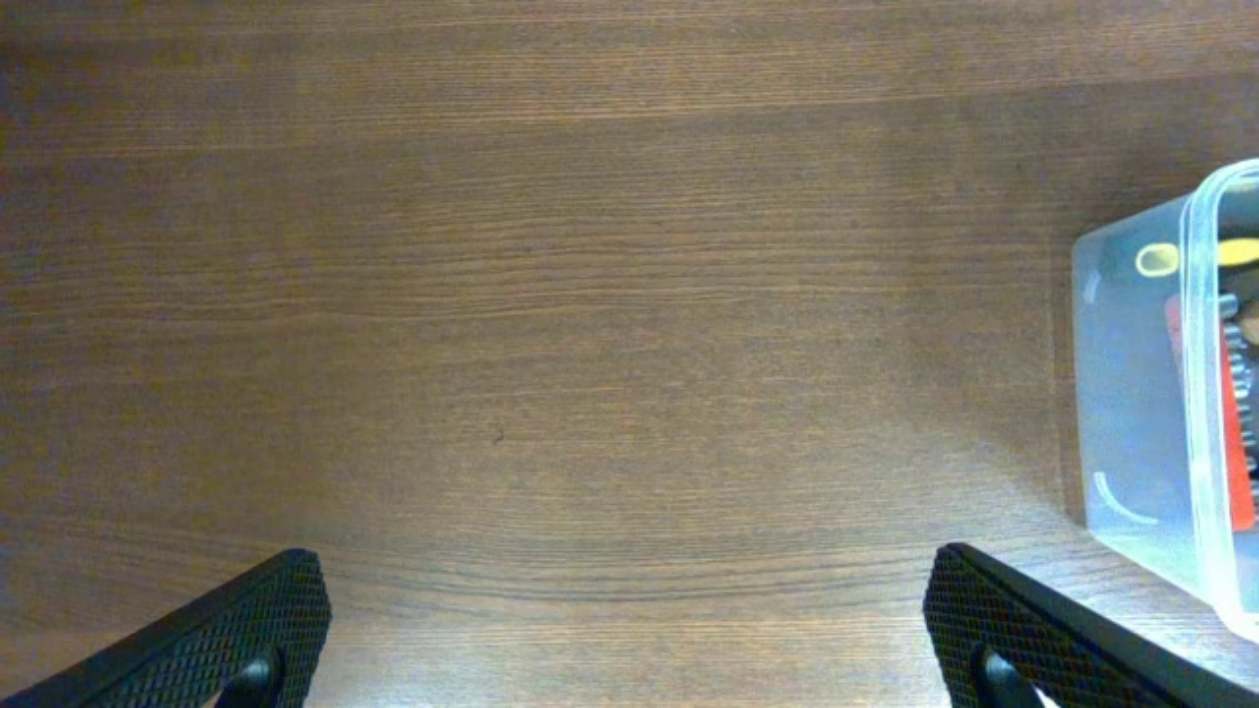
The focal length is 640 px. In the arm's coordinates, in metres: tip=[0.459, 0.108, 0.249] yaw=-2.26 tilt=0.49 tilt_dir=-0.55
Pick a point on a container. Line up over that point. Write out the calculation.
Container: at (1155, 382)
Going straight down, the gripper lands at: (664, 429)
Gap right in the image: about 0.226 m
Gap up in the image: about 0.029 m
Image right, in the arm's axes = (cos(yaw), sin(yaw)) = (cos(-2.26), sin(-2.26)) = (-0.636, -0.772)
Image up, in the arm's axes = (-sin(yaw), cos(yaw)) = (0.772, -0.636)
Move = gap right * image right + gap up * image up = 0.226 * (-0.636, -0.772) + 0.029 * (0.772, -0.636) = (-0.121, -0.193) m
Goal = tip + move = (0.459, 0.108) + (-0.121, -0.193) = (0.338, -0.085) m
Length of the move = sqrt((-0.121)^2 + (-0.193)^2) = 0.228 m
Already lined up (within 0.02 m)? 0.228 >= 0.02, so no
